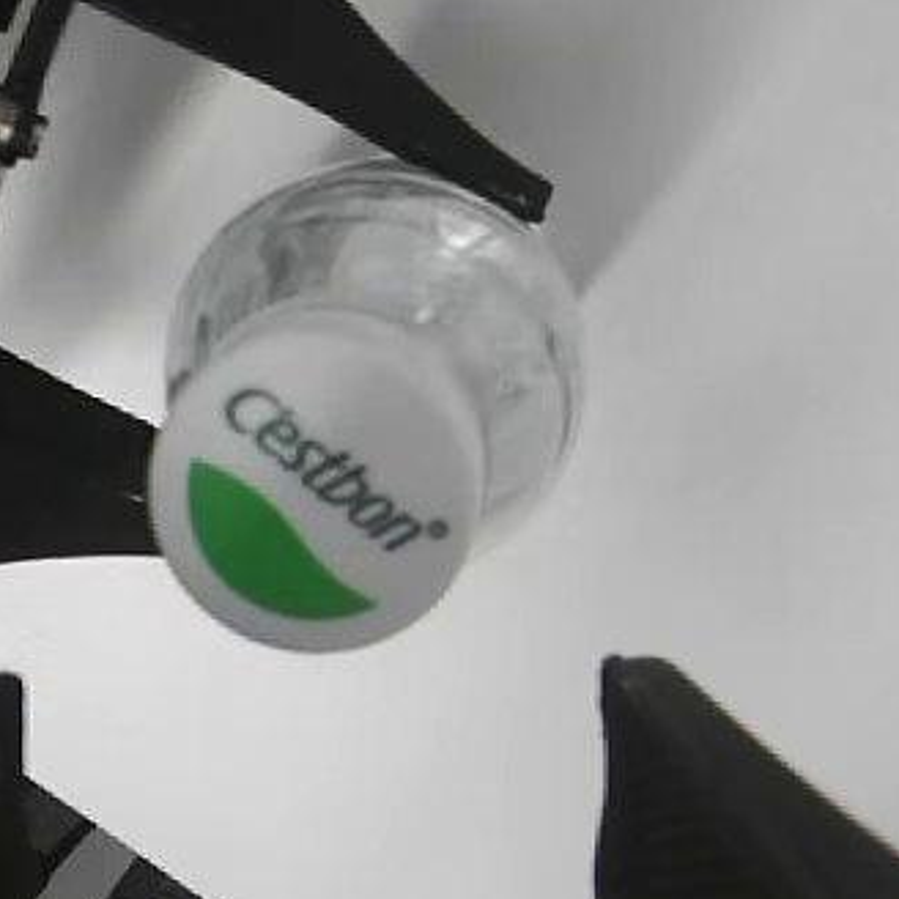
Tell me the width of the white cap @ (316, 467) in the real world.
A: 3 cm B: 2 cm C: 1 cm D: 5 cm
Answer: A: 3 cm
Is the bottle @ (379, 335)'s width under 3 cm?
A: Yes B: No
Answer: B: No
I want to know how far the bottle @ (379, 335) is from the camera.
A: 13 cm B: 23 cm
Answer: A: 13 cm
